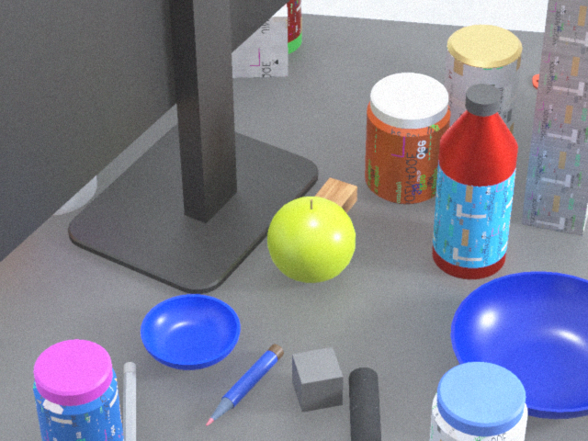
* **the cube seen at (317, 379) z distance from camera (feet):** 4
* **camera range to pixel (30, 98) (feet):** 4
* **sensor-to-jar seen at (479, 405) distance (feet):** 4
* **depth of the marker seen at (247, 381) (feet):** 4
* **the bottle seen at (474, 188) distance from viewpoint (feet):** 4
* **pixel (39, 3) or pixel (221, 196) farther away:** pixel (221, 196)
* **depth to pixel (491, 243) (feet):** 5
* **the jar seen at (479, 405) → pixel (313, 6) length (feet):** 7
